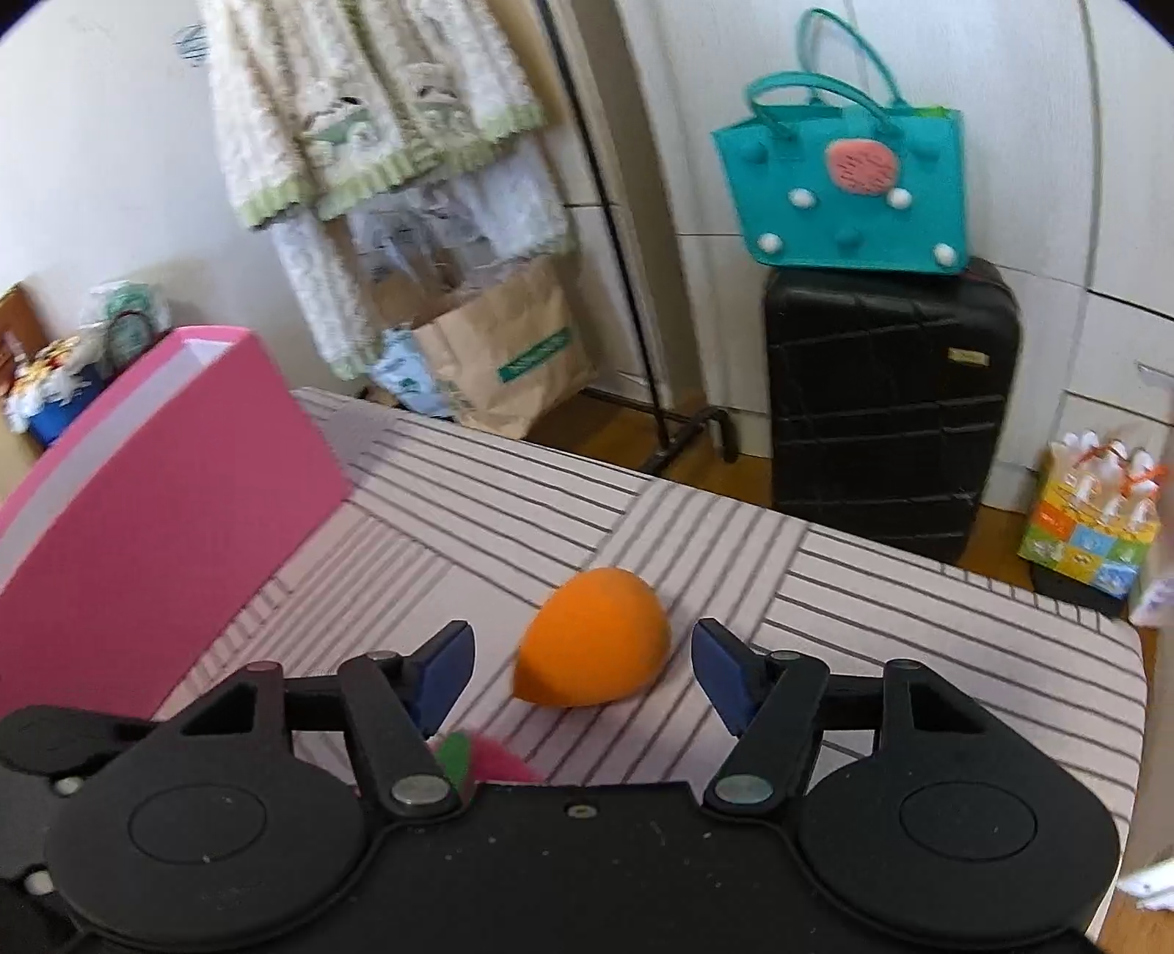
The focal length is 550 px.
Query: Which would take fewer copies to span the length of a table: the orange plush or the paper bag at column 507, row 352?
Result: the paper bag
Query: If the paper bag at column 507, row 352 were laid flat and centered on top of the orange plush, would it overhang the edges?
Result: yes
